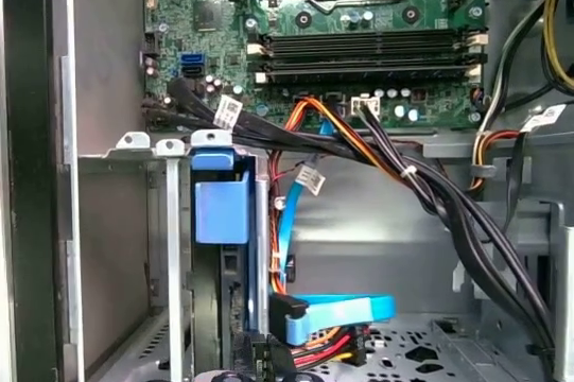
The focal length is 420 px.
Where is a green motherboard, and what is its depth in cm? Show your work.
Location: (190, 17)
Edges: (145, 27), (484, 27)
Size in pixels = 484 − 145 = 339 px
Physical size ≈ 24.0 cm
Distance = focal length × physical size / size in pixels = 420 × 24.0 / 339 = 29.7 cm
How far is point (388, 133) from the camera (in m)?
0.304
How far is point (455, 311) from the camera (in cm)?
31.6
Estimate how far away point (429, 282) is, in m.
0.318
